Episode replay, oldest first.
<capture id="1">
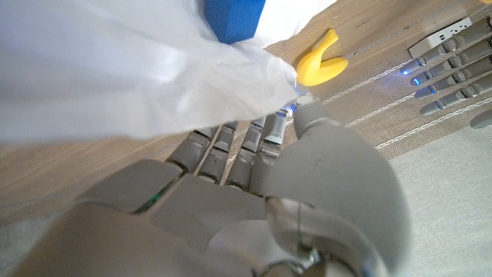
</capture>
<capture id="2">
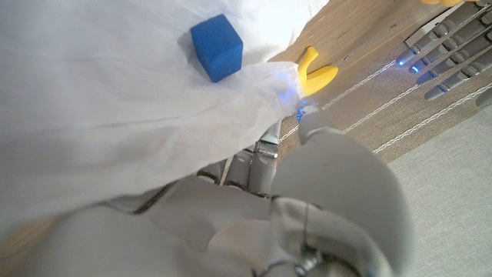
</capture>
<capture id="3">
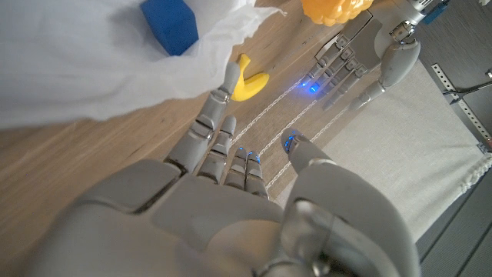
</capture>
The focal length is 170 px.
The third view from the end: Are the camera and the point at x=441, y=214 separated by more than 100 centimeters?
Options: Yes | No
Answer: No
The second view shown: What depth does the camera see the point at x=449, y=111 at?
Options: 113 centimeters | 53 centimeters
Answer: 53 centimeters
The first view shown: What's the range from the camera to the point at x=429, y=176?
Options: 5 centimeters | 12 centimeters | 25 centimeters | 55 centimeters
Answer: 55 centimeters
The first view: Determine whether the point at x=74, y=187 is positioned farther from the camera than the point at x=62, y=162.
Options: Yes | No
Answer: Yes
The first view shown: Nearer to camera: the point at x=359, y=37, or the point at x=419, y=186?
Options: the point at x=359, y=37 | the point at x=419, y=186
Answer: the point at x=359, y=37
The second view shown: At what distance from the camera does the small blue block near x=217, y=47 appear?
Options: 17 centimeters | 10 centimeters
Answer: 10 centimeters
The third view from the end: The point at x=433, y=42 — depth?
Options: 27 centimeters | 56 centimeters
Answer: 56 centimeters
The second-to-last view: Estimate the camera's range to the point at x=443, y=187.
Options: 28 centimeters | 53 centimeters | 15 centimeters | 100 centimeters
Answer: 53 centimeters
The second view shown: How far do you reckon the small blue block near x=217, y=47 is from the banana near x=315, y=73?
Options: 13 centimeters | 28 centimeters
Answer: 28 centimeters
